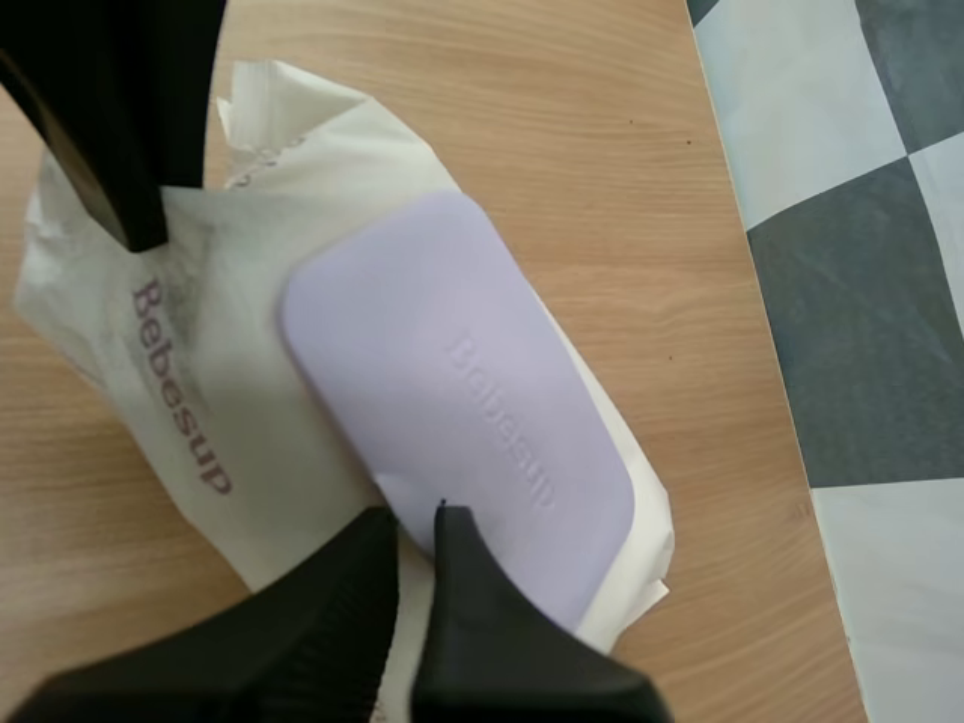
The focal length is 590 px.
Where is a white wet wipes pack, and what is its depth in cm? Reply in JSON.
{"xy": [189, 332], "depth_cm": 10.5}
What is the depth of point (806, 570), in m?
0.303
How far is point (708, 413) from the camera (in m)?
0.297
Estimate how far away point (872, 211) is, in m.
0.290
